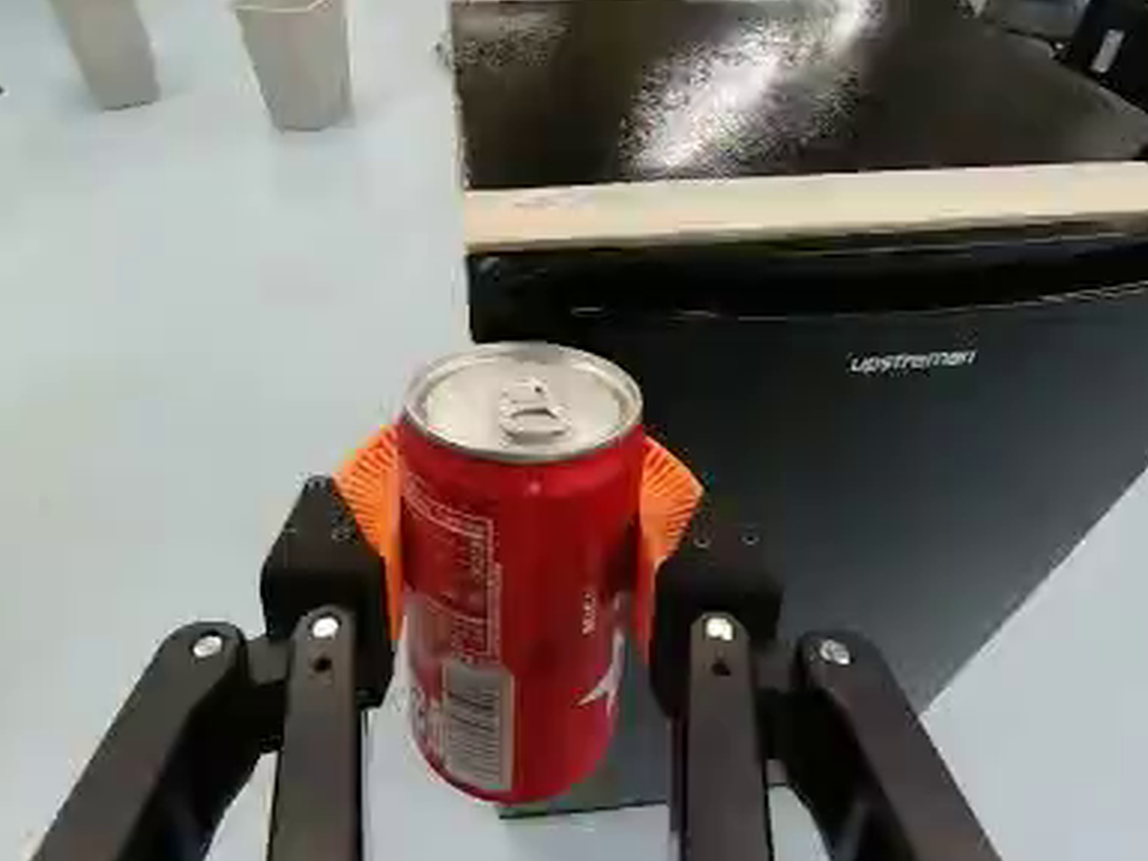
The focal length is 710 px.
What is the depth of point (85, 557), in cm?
109.8
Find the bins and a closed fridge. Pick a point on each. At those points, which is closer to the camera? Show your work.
Bins: pixel (297, 52), depth ≈ 201.7 cm
Closed fridge: pixel (889, 455), depth ≈ 44.5 cm
Comparison: 44.5 < 201.7
Closer: closed fridge
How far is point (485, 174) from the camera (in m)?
0.42
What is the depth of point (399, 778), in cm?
87.4
